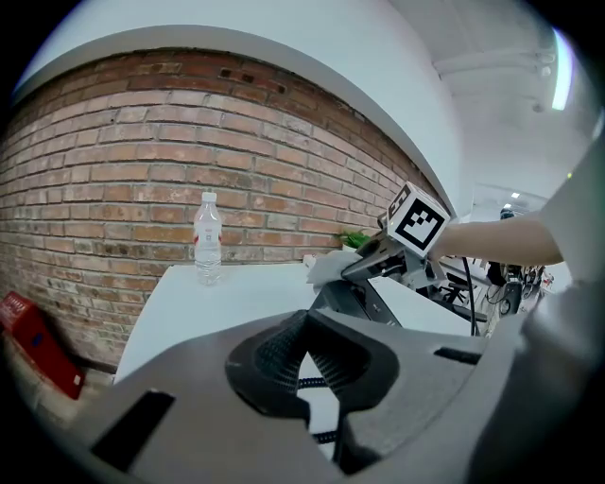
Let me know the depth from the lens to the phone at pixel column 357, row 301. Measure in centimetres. It's 24.6 centimetres away.
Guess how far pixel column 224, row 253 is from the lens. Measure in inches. Maybe 17.0 inches.
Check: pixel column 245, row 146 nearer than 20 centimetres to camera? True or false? False
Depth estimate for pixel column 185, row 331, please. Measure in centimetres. 18.2 centimetres or so.
